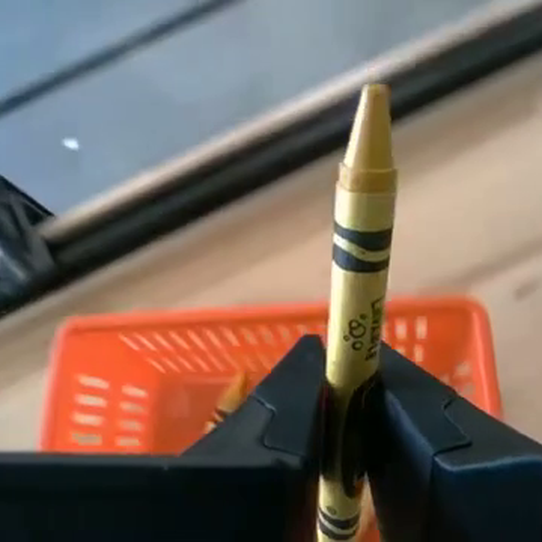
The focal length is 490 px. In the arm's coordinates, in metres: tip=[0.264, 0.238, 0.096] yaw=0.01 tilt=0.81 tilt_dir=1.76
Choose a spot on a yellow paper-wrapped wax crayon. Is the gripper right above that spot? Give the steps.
Yellow paper-wrapped wax crayon: at (357, 240)
Spot straight below the gripper: (343, 360)
Gap right in the image: about 0.007 m
Gap up in the image: about 0.006 m
Image right, in the arm's axes = (cos(yaw), sin(yaw)) = (cos(0.01), sin(0.01)) = (1.000, 0.010)
Image up, in the arm's axes = (-sin(yaw), cos(yaw)) = (-0.010, 1.000)
Move = gap right * image right + gap up * image up = 0.007 * (1.000, 0.010) + 0.006 * (-0.010, 1.000) = (0.007, 0.006) m
Goal = tip + move = (0.264, 0.238) + (0.007, 0.006) = (0.271, 0.244) m
Distance to move = sqrt(0.007^2 + 0.006^2) = 0.009 m
Lined up (within 0.02 m)? 0.009 < 0.02, so yes
